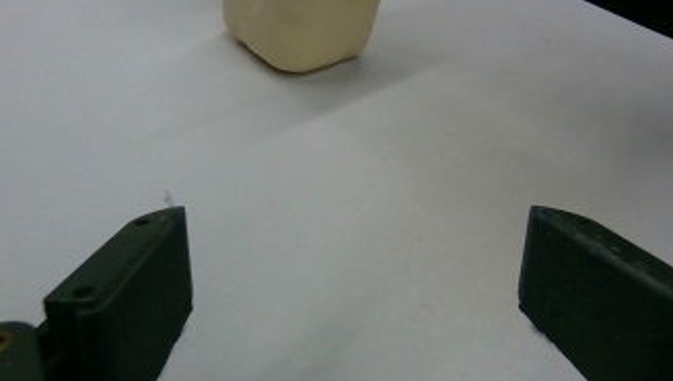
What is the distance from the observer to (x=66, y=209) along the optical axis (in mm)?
189

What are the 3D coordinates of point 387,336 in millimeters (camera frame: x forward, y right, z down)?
(177, 20, 58)

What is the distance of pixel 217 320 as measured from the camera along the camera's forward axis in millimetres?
168

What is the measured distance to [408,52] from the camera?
13.91 inches

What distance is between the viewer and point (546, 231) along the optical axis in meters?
0.092

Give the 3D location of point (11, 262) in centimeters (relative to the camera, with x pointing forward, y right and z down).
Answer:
(16.6, -12.6, 2.8)

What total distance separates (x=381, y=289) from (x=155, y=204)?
0.355 ft

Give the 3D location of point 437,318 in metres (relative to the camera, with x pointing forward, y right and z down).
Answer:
(0.188, 0.042, 0.054)

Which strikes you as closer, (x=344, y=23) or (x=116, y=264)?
(x=116, y=264)

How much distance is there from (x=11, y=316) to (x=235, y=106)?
0.156m

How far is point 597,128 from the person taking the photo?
0.326 m

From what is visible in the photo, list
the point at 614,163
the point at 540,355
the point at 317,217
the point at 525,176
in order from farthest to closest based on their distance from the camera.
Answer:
1. the point at 614,163
2. the point at 525,176
3. the point at 317,217
4. the point at 540,355

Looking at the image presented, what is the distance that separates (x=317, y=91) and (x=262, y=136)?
6.1 cm

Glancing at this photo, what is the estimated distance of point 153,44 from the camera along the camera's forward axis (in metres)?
0.291

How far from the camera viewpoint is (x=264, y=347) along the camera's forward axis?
0.538ft

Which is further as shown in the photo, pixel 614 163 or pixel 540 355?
pixel 614 163

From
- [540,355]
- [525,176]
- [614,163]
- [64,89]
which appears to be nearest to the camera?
[540,355]

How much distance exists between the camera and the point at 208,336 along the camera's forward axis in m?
0.162

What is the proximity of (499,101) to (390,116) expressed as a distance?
0.305 ft

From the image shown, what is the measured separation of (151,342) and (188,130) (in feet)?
0.590

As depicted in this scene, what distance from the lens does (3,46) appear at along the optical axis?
0.852 feet

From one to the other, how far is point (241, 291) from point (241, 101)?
0.130 metres

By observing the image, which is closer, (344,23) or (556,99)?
(344,23)
